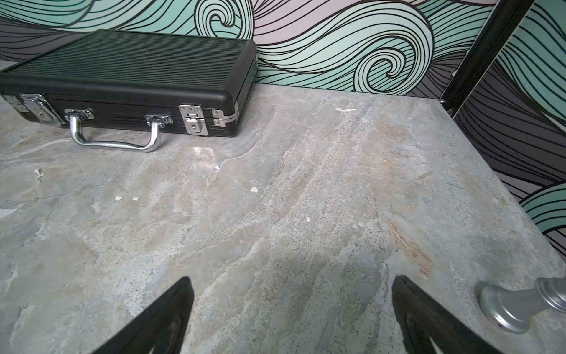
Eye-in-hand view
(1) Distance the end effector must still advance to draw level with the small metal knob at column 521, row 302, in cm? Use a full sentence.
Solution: For the fingertips to be even with the small metal knob at column 521, row 302, the arm must advance 3.6 cm.
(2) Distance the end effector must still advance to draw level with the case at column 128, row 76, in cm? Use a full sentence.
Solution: For the fingertips to be even with the case at column 128, row 76, the arm must advance 21.9 cm.
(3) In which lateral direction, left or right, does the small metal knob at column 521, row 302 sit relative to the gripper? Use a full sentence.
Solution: To bring the tool in line with the small metal knob at column 521, row 302, nudge it right.
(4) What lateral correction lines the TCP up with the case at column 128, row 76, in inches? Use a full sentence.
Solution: Lining my fingers up with the case at column 128, row 76 takes a sideways move of 8.3 in left.
